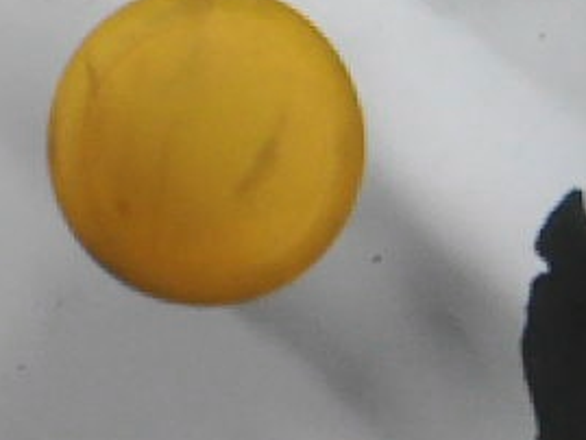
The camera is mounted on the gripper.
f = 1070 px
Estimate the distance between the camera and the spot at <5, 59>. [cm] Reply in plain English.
It's roughly 19.3 cm from the lens.
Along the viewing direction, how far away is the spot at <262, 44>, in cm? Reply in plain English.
The camera is 12.4 cm from the spot at <262, 44>.
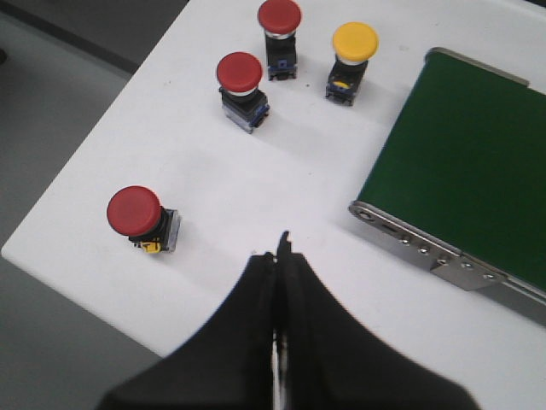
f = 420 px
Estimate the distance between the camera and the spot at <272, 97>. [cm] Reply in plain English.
It's roughly 42.0 cm from the lens.
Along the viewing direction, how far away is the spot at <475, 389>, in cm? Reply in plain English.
The camera is 32.6 cm from the spot at <475, 389>.
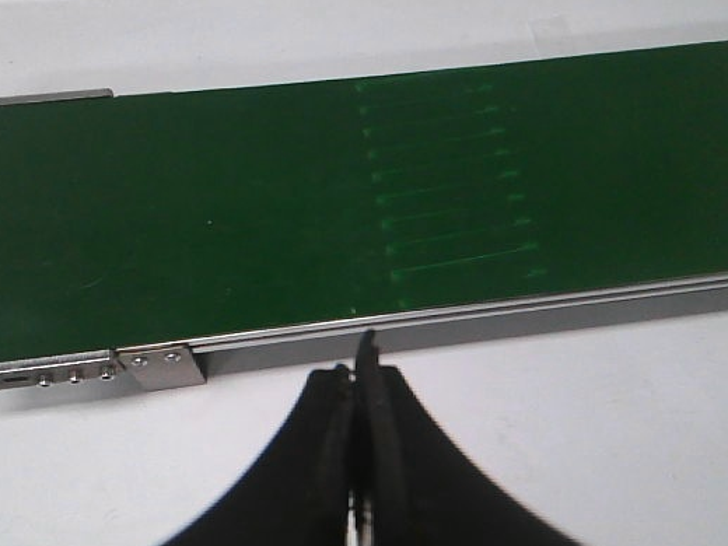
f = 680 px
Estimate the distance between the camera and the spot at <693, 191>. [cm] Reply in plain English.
It's roughly 38.5 cm from the lens.
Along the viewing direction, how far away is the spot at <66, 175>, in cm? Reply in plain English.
The camera is 36.5 cm from the spot at <66, 175>.
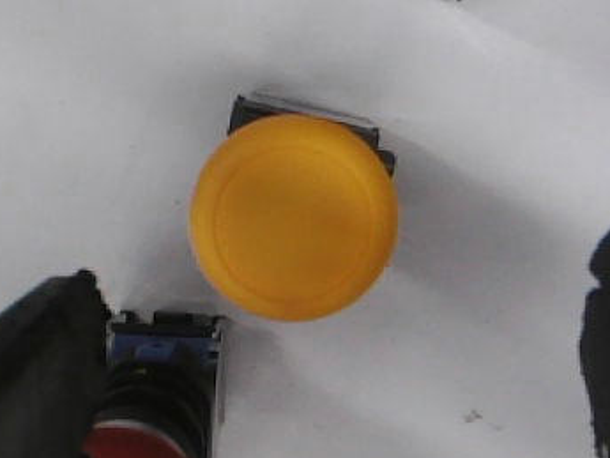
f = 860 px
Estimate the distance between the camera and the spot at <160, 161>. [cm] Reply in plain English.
It's roughly 23.3 cm from the lens.
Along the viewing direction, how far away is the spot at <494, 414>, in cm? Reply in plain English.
The camera is 24.8 cm from the spot at <494, 414>.
